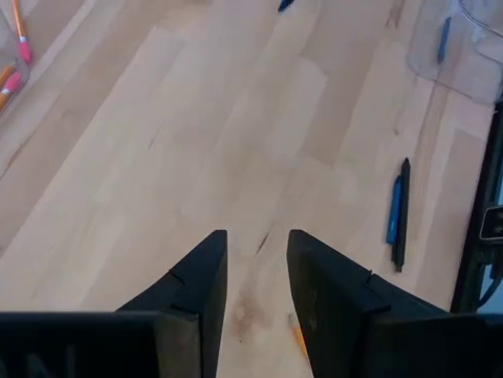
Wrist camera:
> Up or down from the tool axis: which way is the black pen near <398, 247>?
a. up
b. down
b
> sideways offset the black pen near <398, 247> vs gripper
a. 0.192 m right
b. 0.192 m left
a
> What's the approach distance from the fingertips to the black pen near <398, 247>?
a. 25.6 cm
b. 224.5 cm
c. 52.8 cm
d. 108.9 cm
a
